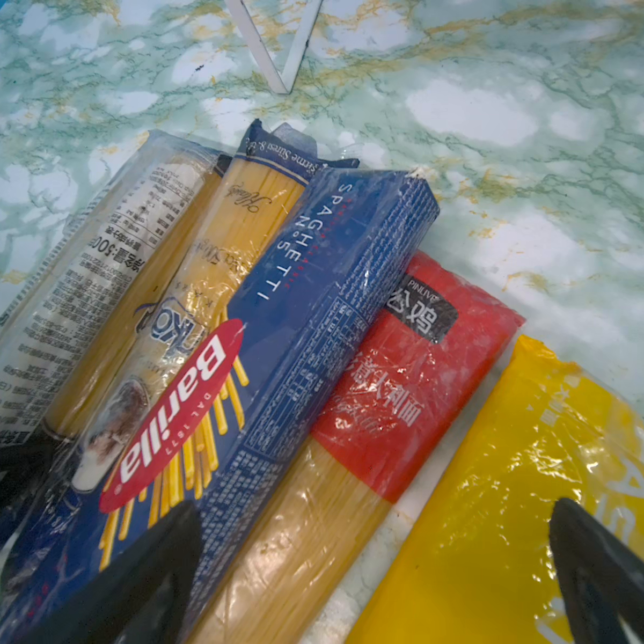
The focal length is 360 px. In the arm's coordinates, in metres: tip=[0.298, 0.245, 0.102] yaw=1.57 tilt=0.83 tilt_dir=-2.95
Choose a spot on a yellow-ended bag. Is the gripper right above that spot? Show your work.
Yellow-ended bag: pixel (557, 439)
Going straight down, the gripper lands at: (403, 489)
Error right in the image ≈ 0.063 m
Error up in the image ≈ 0.019 m
Image right, in the arm's axes = (cos(yaw), sin(yaw)) = (cos(1.57), sin(1.57)) = (0.001, 1.000)
Image up, in the arm's axes = (-sin(yaw), cos(yaw)) = (-1.000, 0.001)
Move = error right × image right + error up × image up = 0.063 × (0.001, 1.000) + 0.019 × (-1.000, 0.001) = (-0.019, 0.063) m
New position = tip + move = (0.298, 0.245) + (-0.019, 0.063) = (0.279, 0.308) m
Distance to move = √((-0.019)² + 0.063²) = 0.066 m
Lined up (within 0.02 m)? 0.066 ≥ 0.02, so no
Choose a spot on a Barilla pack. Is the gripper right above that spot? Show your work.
Barilla pack: pixel (211, 450)
Going straight down, the gripper lands at: (403, 489)
Error right in the image ≈ -0.068 m
Error up in the image ≈ 0.016 m
Image right, in the arm's axes = (cos(yaw), sin(yaw)) = (cos(1.57), sin(1.57)) = (0.001, 1.000)
Image up, in the arm's axes = (-sin(yaw), cos(yaw)) = (-1.000, 0.001)
Move = error right × image right + error up × image up = -0.068 × (0.001, 1.000) + 0.016 × (-1.000, 0.001) = (-0.016, -0.068) m
New position = tip + move = (0.298, 0.245) + (-0.016, -0.068) = (0.282, 0.177) m
Distance to move = √((-0.016)² + (-0.068)²) = 0.070 m
Lined up (within 0.02 m)? 0.070 ≥ 0.02, so no
